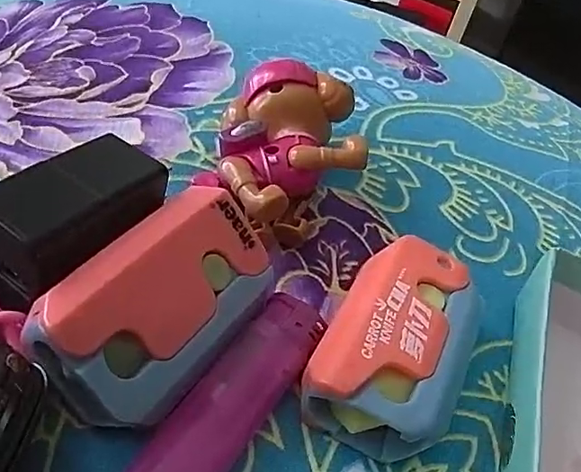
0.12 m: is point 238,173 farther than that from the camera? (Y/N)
Y
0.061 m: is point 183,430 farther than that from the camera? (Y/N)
Y
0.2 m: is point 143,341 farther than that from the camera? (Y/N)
N
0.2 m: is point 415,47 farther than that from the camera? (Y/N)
Y
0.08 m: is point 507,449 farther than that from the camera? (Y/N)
Y
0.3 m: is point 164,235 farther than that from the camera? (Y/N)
N
